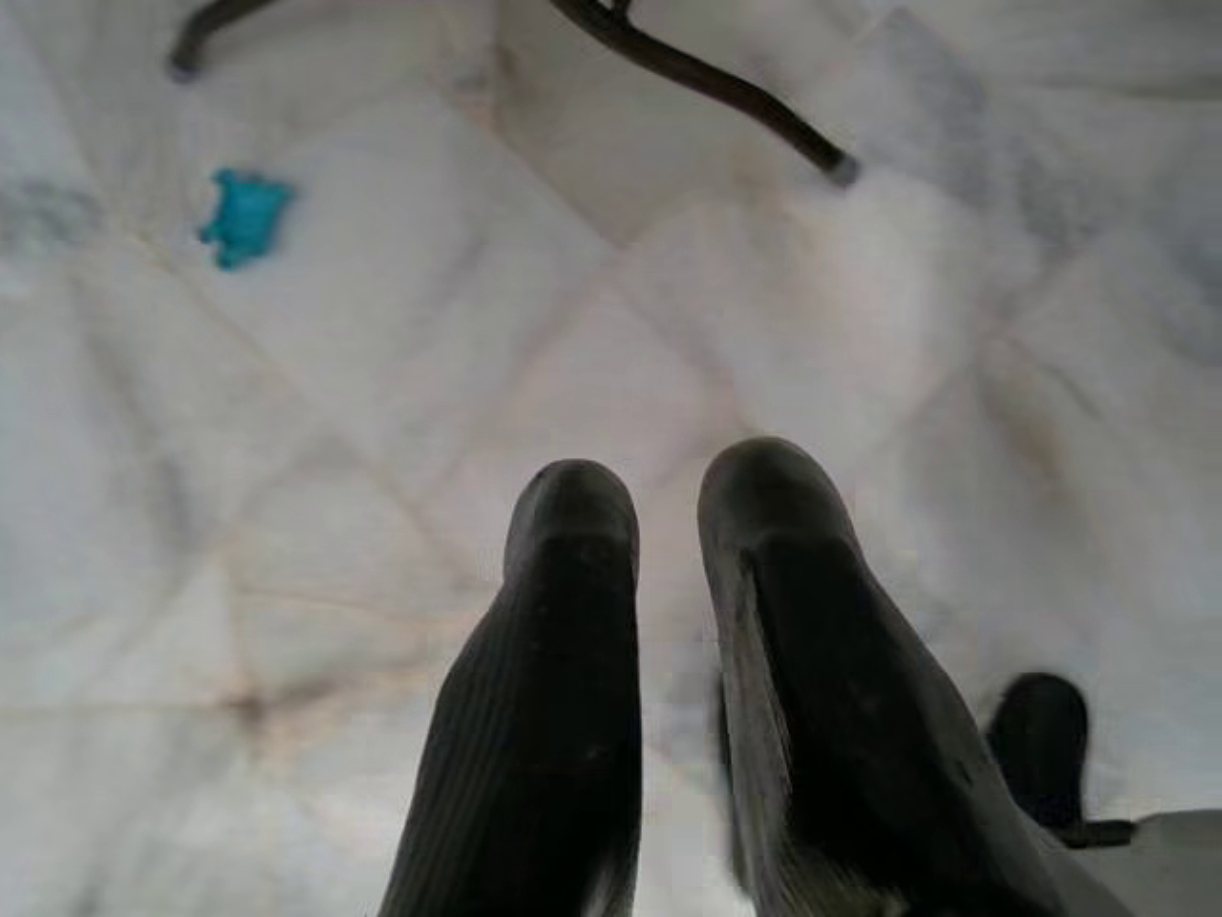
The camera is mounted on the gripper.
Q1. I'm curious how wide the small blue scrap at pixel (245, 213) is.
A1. 6.9 cm

